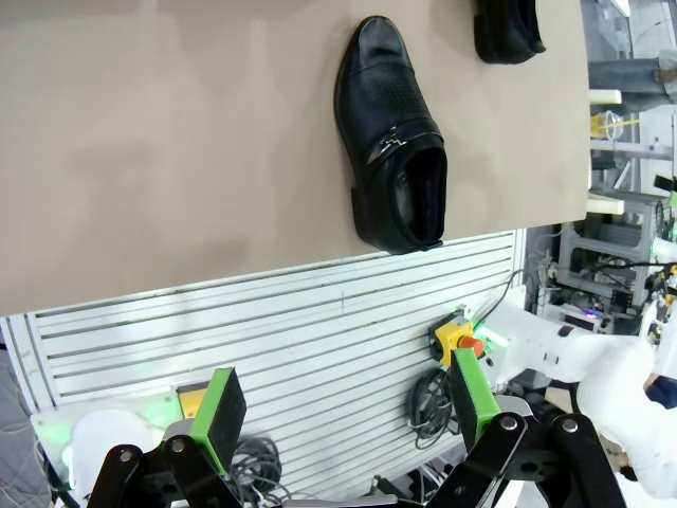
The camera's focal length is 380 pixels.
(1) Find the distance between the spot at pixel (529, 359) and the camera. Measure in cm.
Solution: Approximately 72.8 centimetres.
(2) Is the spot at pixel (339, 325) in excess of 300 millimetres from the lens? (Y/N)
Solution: Y.
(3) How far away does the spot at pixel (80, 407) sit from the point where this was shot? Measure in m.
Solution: The spot at pixel (80, 407) sits about 0.436 metres away.
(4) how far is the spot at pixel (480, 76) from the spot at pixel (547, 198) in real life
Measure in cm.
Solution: Straight line: 29.3 centimetres.
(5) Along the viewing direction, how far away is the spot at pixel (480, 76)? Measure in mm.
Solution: Close to 513 millimetres.
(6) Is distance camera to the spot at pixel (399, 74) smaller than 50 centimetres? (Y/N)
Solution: Y.
